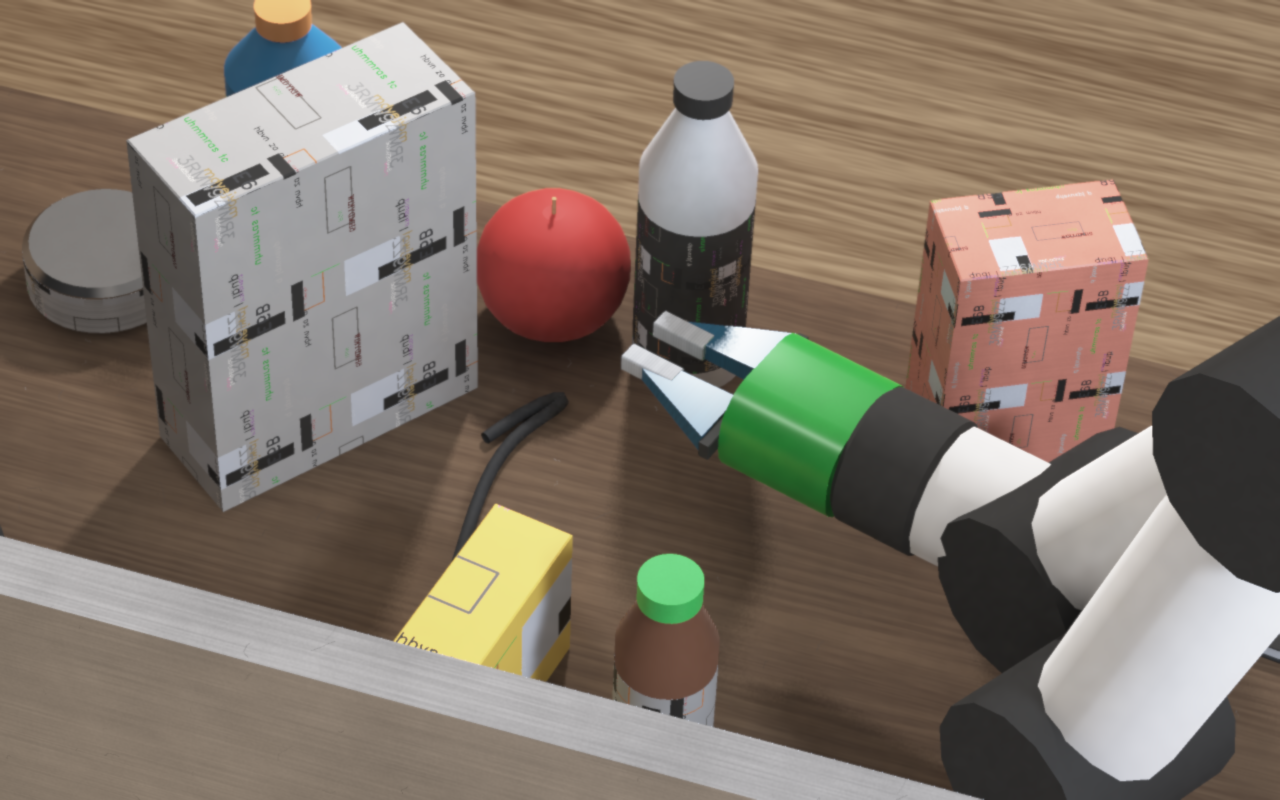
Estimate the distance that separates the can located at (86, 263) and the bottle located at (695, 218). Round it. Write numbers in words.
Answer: thirty-four centimetres
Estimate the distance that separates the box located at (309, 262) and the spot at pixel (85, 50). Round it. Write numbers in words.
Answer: one hundred sixty-three centimetres
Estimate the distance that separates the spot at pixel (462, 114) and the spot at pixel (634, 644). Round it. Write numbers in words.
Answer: twenty-nine centimetres
